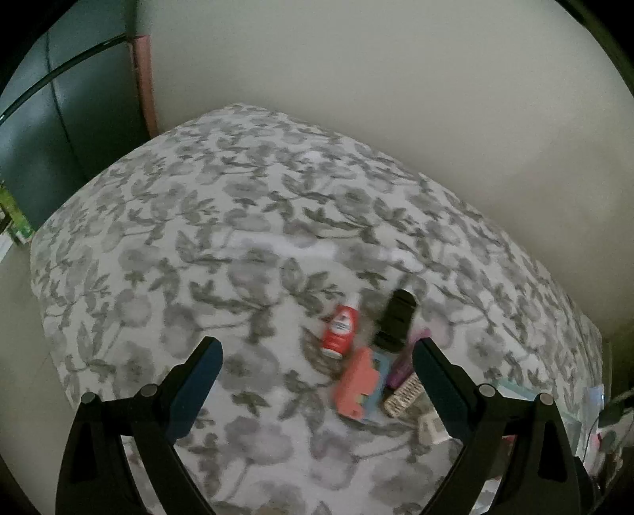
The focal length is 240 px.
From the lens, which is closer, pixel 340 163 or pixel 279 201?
pixel 279 201

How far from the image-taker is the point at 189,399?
7.3 cm

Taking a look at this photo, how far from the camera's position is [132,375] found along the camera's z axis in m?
0.190

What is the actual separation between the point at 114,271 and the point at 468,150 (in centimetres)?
64.6

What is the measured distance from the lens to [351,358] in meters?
0.238

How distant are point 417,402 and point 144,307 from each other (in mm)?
326

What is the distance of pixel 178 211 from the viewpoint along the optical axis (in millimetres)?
318

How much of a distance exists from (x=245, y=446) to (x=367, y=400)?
12.3 centimetres

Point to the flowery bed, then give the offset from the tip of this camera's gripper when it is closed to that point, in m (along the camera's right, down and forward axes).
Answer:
(238, 238), offset (-0.098, -0.078, 0.165)

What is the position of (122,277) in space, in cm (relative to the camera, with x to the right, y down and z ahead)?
(-25.8, 0.7, 24.9)

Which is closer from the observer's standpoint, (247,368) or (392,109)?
(247,368)

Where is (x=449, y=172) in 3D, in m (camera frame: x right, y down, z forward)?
(0.283, -0.212, 0.431)

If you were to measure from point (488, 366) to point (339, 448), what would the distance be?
214 millimetres

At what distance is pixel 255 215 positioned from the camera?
12.92 inches

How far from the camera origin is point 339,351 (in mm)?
223

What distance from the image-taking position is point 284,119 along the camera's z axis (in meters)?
0.516

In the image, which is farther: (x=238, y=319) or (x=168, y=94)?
(x=168, y=94)

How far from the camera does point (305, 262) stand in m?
0.293
